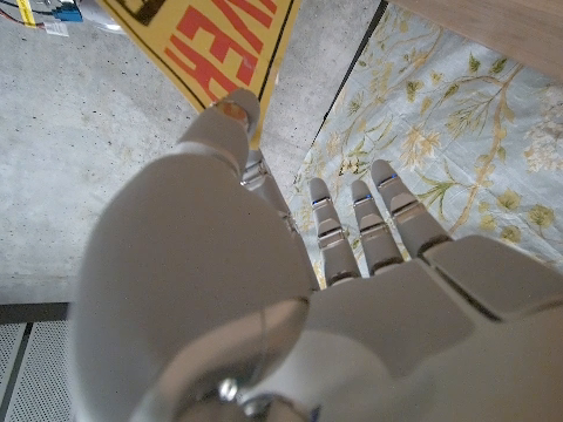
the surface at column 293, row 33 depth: 81 cm
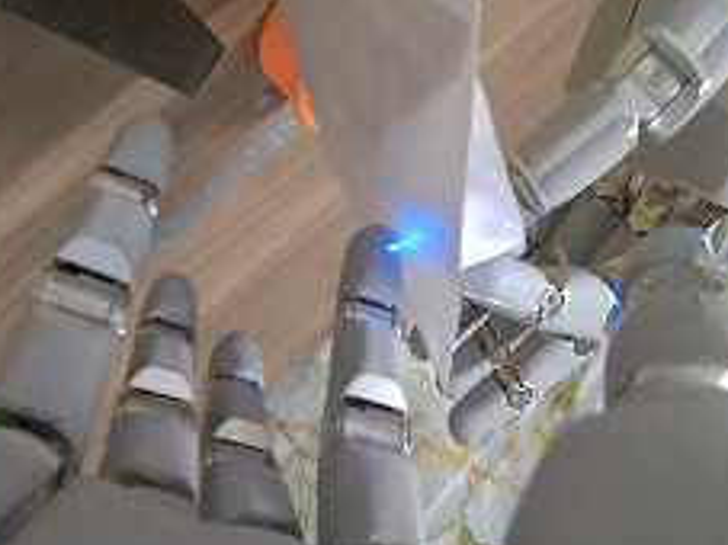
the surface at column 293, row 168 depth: 46 cm
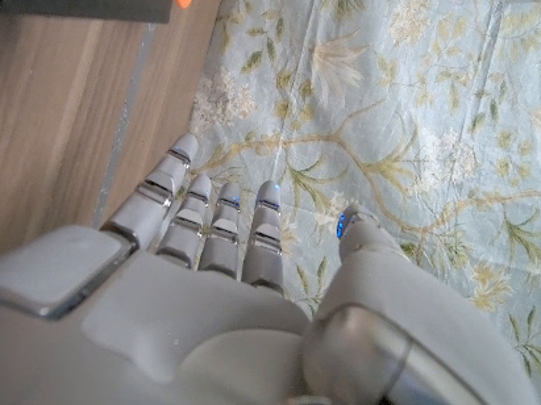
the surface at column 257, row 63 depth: 52 cm
